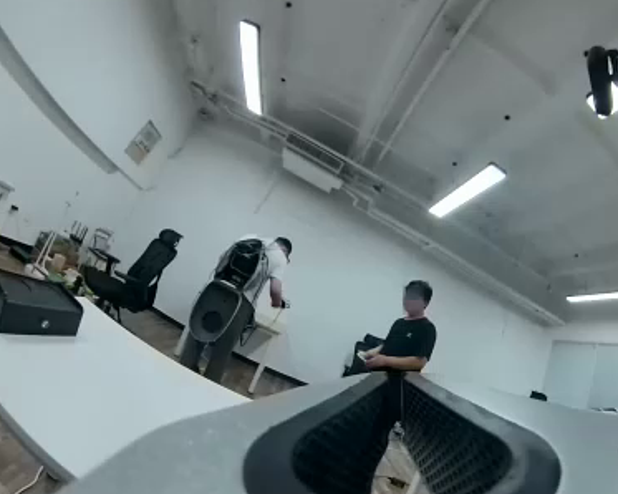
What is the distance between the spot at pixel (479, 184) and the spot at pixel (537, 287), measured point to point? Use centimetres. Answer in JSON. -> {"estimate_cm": 361.8}
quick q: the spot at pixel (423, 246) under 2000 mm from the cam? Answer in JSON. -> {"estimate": false}
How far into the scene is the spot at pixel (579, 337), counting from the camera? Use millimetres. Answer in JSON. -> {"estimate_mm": 2805}
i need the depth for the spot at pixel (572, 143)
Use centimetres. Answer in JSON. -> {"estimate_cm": 146.7}
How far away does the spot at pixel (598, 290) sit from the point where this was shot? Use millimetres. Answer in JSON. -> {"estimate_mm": 2741}
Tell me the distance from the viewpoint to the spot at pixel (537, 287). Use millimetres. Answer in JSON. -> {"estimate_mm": 3563}
